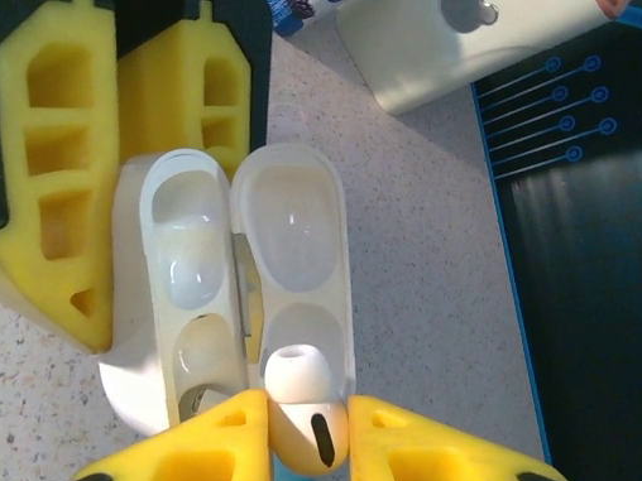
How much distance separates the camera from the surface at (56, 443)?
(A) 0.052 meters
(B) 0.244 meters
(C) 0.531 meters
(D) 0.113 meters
(B)

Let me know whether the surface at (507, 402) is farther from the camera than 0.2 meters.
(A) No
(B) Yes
(B)

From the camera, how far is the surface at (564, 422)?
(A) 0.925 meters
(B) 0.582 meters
(B)

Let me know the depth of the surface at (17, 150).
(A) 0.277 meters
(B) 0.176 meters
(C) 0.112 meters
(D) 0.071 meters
(D)

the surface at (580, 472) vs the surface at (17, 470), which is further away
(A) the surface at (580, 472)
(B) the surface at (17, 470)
(A)

